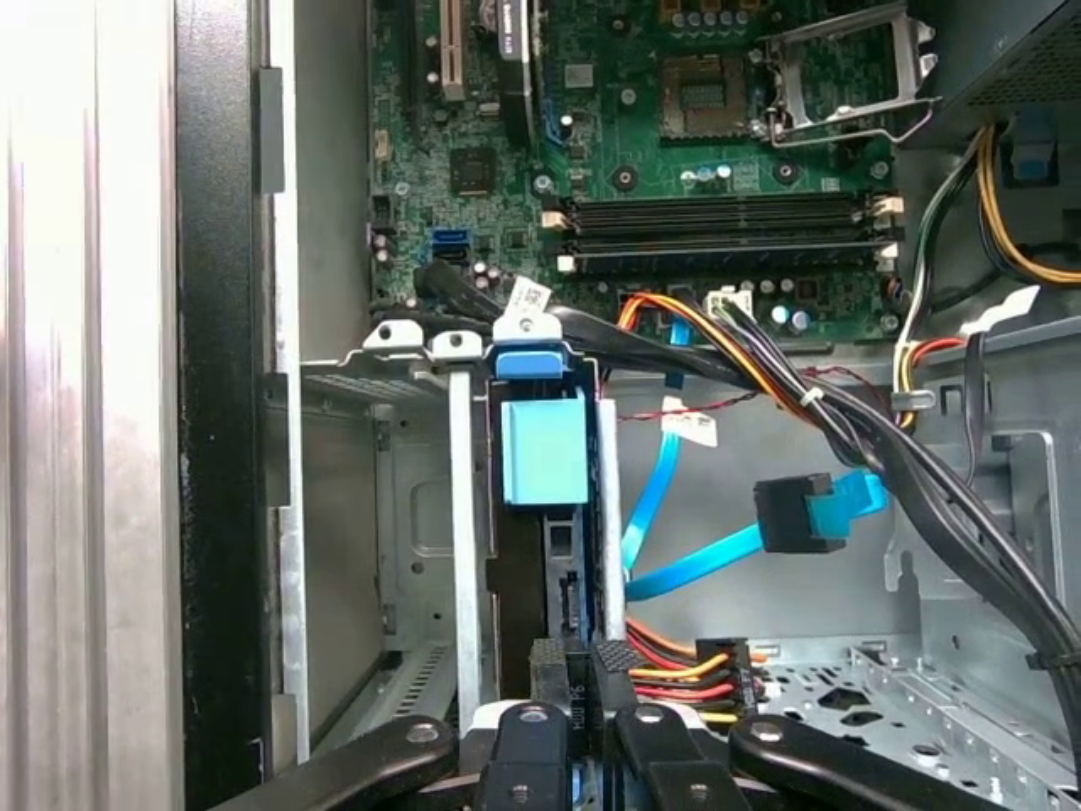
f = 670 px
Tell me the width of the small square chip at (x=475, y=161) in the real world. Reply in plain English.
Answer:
The true width of the small square chip at (x=475, y=161) is 2.2 centimeters.
